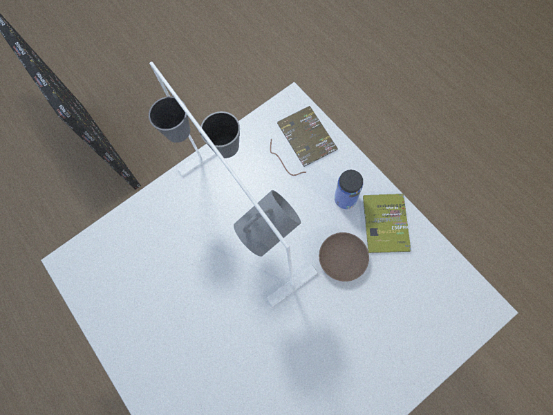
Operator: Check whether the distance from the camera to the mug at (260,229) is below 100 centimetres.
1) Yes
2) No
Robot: 1
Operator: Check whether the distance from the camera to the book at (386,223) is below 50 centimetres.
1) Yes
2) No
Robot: 2
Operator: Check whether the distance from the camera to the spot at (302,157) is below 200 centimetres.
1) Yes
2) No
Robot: 1
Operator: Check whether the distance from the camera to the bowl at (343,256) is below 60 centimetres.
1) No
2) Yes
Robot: 1
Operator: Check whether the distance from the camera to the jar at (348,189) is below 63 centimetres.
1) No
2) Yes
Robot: 1
